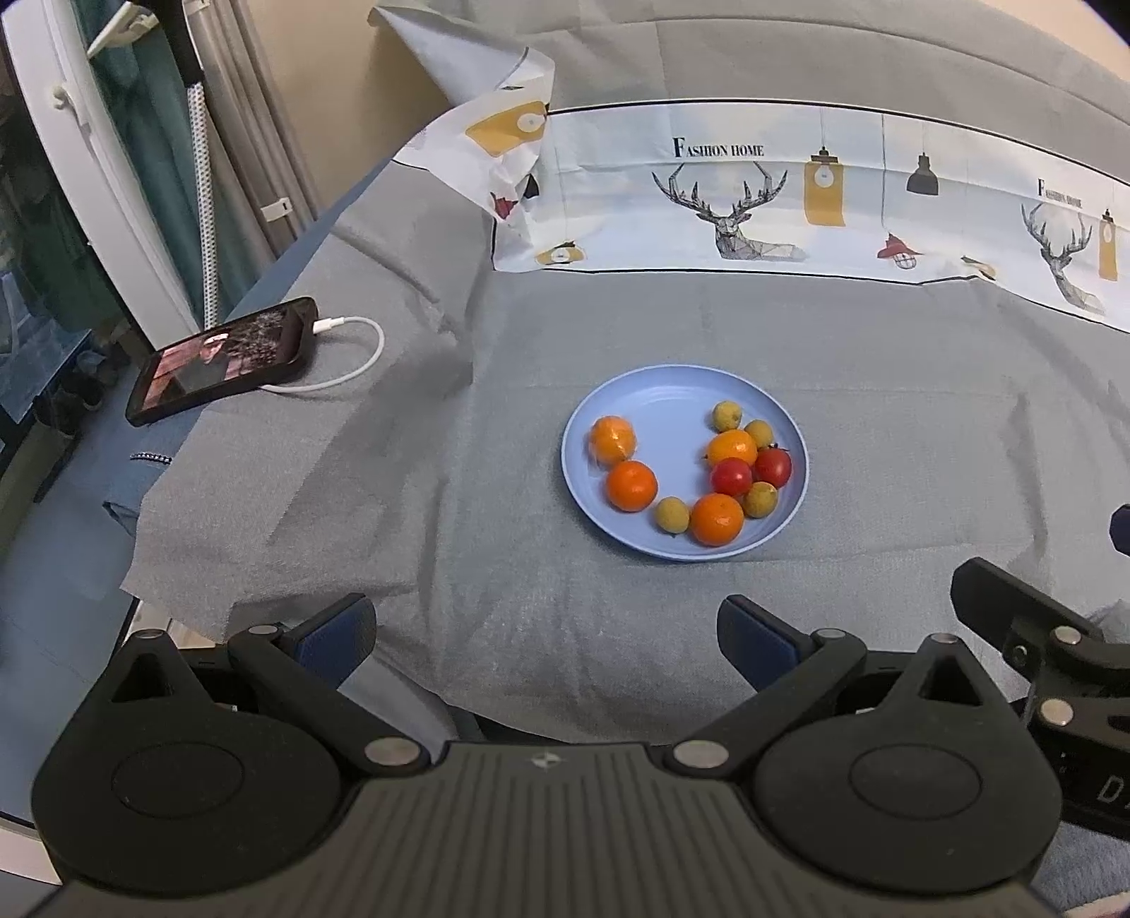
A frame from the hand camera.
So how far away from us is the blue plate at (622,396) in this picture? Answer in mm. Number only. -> 453
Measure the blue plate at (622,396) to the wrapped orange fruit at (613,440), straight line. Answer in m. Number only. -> 0.068
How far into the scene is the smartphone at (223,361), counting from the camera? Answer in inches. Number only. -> 12.1
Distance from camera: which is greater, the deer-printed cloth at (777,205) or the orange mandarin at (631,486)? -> deer-printed cloth
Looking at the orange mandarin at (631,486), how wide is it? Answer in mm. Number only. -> 39
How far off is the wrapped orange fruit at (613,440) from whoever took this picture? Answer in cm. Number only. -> 40.2
